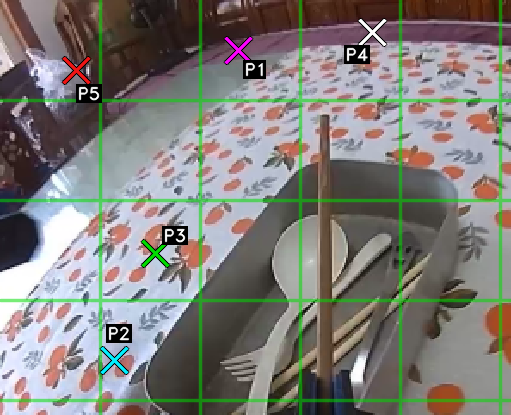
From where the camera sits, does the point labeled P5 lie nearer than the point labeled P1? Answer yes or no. No
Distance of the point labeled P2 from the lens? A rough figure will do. About 0.30 metres.
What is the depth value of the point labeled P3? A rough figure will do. The point labeled P3 sits about 0.39 metres away.
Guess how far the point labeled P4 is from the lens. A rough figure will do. Around 1.12 metres.
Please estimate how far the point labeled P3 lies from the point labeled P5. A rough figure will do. Just about 1.75 metres.
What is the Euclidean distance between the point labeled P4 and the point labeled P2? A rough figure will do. Estimated: 1.15 metres.
